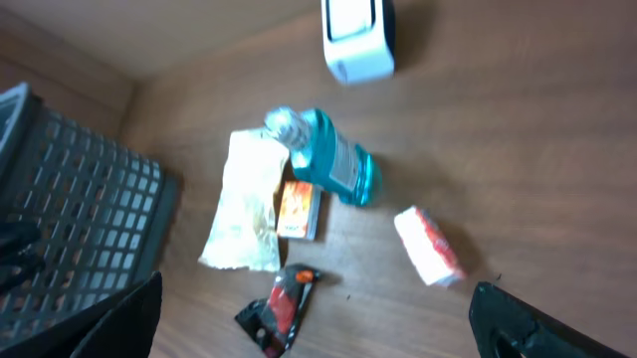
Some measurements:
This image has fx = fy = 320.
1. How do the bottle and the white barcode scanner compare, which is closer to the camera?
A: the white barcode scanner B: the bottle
B
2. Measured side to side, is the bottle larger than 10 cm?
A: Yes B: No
B
